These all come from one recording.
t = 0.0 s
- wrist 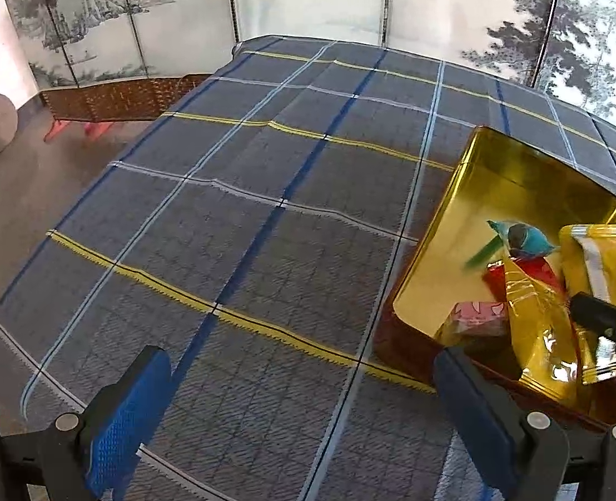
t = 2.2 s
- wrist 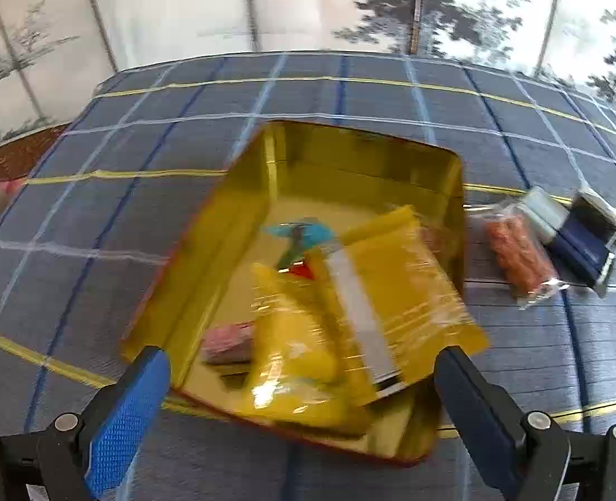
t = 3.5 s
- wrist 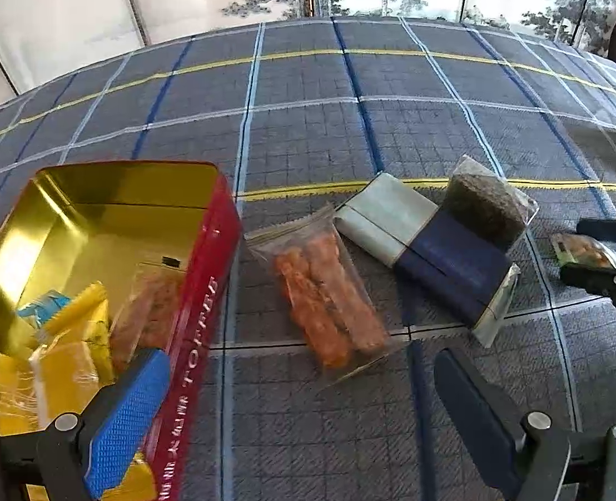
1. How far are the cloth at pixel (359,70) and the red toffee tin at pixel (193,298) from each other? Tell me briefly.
Estimated: 29.4 centimeters.
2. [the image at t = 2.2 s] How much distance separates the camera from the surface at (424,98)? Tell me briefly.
41.0 centimeters or so.
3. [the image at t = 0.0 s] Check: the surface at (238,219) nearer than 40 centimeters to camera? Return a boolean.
True
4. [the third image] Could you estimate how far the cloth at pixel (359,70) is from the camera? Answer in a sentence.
It's roughly 32.6 centimeters from the lens.
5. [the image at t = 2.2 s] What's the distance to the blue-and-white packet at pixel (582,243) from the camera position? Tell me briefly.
23.7 centimeters, roughly.
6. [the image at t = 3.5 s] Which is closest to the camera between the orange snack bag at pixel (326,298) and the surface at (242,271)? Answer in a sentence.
That's the orange snack bag at pixel (326,298).
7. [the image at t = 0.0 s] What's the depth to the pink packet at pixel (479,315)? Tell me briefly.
Close to 18.4 centimeters.
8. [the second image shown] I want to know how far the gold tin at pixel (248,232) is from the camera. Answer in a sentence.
The gold tin at pixel (248,232) sits about 27.7 centimeters away.
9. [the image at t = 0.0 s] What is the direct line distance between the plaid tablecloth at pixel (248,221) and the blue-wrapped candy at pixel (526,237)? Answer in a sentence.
The distance is about 21.9 centimeters.
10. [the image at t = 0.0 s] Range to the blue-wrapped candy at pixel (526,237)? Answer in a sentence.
It's 21.7 centimeters away.
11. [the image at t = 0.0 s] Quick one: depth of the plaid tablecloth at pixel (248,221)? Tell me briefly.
27.7 centimeters from the camera.
